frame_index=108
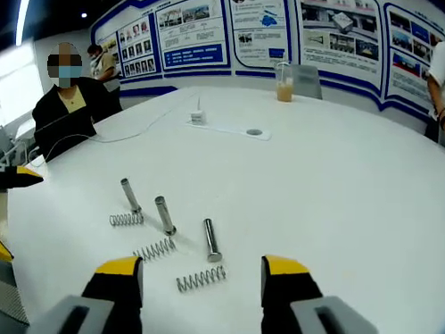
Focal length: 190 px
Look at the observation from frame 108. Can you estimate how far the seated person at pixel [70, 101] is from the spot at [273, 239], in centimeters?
Roughly 86.9 centimetres in a straight line.

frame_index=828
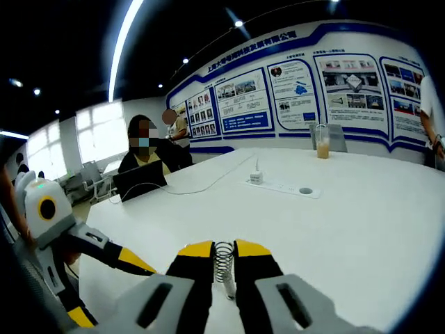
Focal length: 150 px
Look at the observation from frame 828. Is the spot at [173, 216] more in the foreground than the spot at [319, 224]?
no

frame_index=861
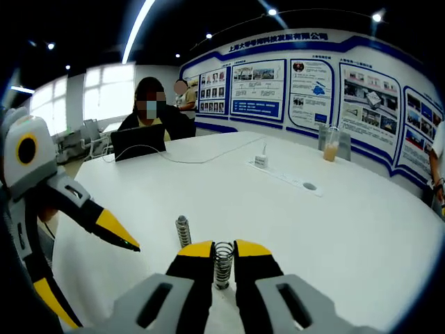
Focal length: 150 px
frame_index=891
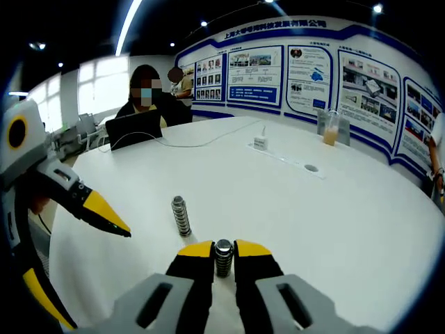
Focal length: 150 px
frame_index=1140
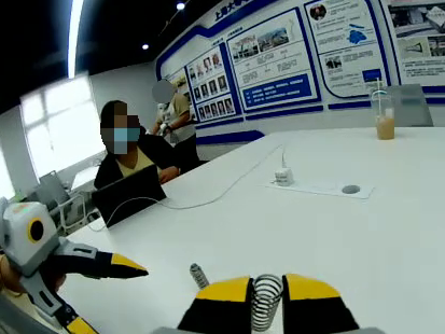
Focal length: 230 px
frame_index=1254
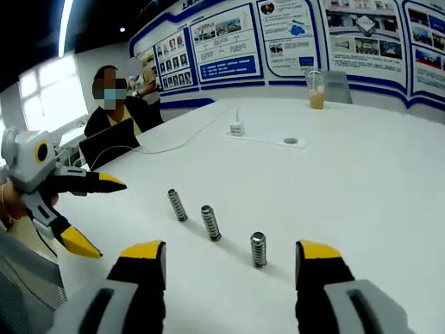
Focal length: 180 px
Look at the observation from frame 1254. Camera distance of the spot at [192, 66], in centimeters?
Somewhere near 272.9 centimetres.

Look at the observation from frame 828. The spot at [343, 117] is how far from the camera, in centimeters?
Roughly 132.2 centimetres from the viewpoint.

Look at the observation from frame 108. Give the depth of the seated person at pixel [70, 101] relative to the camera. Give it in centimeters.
56.8 centimetres, roughly.

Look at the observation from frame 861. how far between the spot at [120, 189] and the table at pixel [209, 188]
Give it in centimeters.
22.5 centimetres or so.

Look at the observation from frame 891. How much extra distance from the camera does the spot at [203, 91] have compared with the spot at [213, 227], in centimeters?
Roughly 292.5 centimetres farther from the camera.

